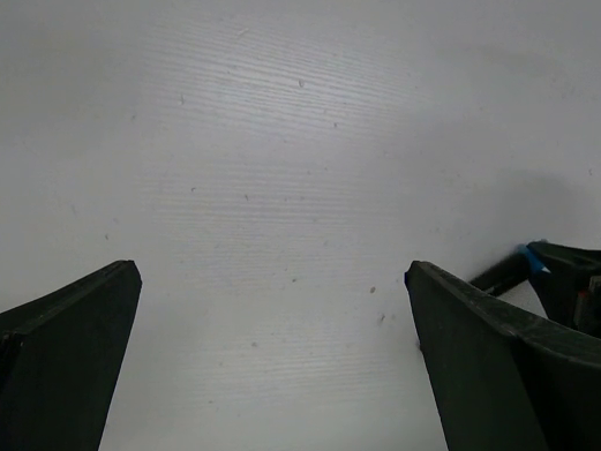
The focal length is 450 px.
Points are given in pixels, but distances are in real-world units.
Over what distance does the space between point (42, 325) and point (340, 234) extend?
27.8cm

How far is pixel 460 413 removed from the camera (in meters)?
0.108

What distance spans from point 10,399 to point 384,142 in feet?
1.058

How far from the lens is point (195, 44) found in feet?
0.988

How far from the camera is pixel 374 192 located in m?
0.364

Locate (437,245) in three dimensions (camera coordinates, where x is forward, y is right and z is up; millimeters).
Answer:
(393, 118, -17)

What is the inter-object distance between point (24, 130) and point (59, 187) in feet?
0.127

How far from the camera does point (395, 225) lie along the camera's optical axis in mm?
374

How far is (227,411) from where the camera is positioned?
0.333m

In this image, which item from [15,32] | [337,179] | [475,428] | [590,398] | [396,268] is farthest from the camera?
[396,268]

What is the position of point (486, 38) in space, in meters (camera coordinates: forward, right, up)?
(0.394, 0.162, 0.163)

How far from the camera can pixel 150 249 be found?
0.302 meters

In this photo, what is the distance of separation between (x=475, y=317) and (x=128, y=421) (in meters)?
0.284

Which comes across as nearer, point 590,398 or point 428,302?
point 590,398

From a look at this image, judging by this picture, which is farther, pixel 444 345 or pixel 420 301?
pixel 420 301

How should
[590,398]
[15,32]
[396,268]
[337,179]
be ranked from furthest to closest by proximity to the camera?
[396,268]
[337,179]
[15,32]
[590,398]

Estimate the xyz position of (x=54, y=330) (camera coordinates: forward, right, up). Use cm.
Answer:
(9.7, -5.4, -2.3)

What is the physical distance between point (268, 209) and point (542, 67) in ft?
0.981

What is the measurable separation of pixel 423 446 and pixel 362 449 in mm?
64

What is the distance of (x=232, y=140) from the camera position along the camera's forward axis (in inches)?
12.45

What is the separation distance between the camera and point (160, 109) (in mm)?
296

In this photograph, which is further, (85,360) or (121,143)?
(121,143)

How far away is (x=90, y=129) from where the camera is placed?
281 millimetres
